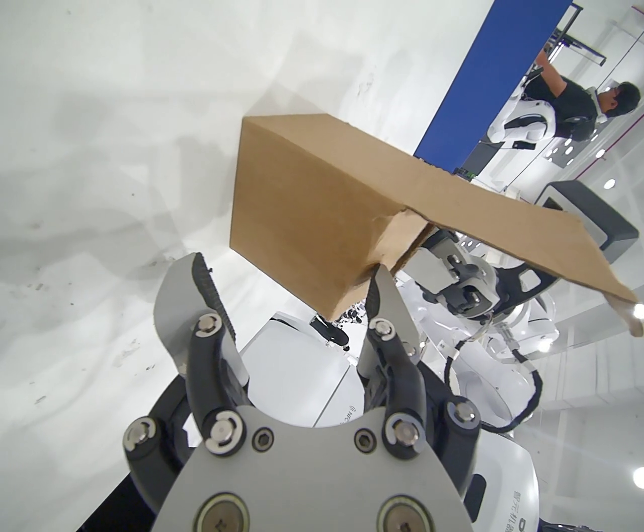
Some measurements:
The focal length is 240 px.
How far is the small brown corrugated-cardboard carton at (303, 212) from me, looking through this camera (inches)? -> Roughly 4.4 inches.
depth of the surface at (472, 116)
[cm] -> Estimated at 75.5 centimeters.
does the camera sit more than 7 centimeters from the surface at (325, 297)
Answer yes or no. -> yes
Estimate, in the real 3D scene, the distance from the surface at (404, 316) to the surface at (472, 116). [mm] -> Estimated: 974 millimeters.
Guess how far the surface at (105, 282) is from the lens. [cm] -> Maybe 9.5 centimeters.
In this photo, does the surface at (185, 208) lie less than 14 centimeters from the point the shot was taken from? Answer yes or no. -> yes
